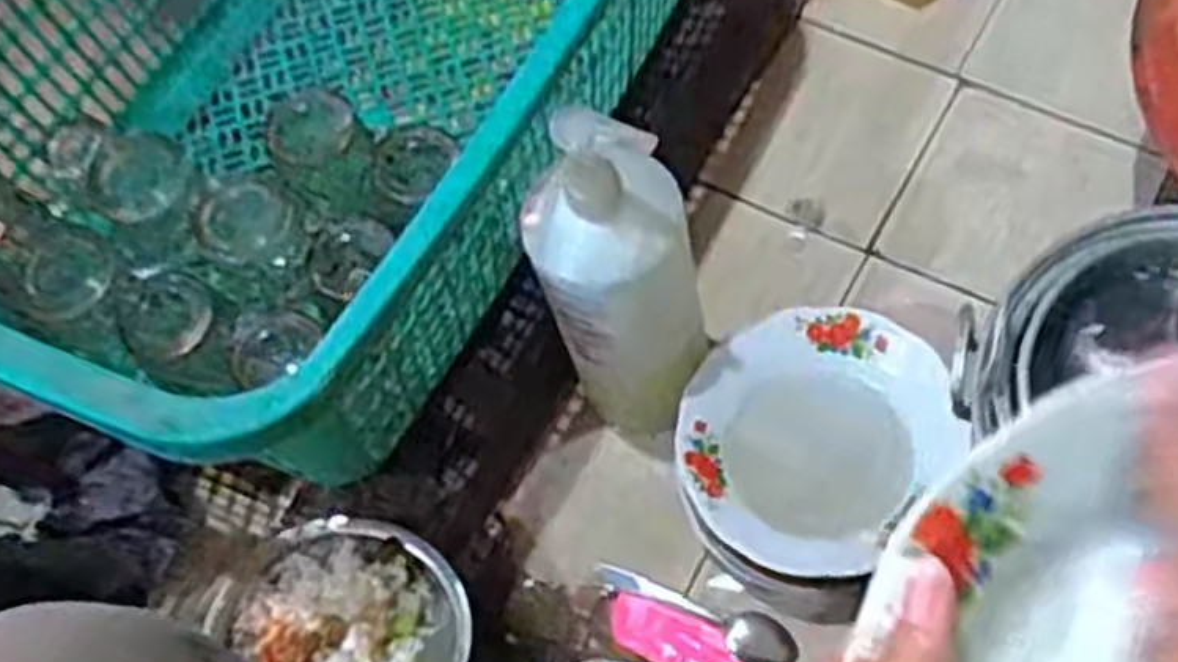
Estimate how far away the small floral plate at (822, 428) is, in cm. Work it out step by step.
Opposite edges: (674, 444), (970, 444)
True span ≈ 22.2 cm
Span in the image = 970 - 674 = 296 px
Focal length ≈ 1170 px
Depth = focal length * true span / span in the image = 1170 * 22.2 / 296 = 87.8 cm
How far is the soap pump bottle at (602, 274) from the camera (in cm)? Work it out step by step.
Opposite edges: (549, 116), (676, 411)
True span ≈ 22.1 cm
Span in the image = sqrt((676 - 549)^2 + (411 - 116)^2) = 321 px
Depth = focal length * true span / span in the image = 1170 * 22.1 / 321 = 80.6 cm
